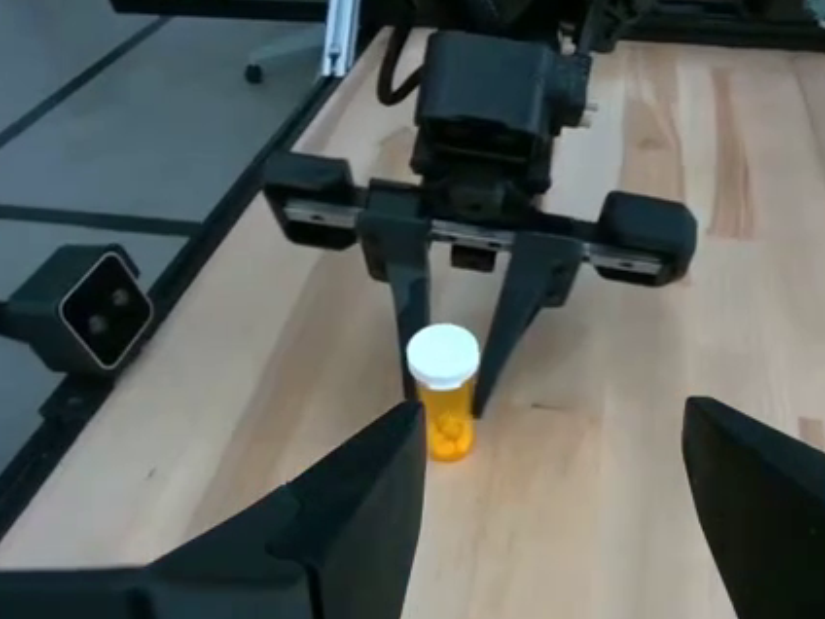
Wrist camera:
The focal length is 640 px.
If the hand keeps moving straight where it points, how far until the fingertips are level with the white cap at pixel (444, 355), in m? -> 0.10 meters or so.
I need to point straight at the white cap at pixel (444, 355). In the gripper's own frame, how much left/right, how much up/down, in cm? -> Move the gripper 3 centimeters to the left and 3 centimeters down.
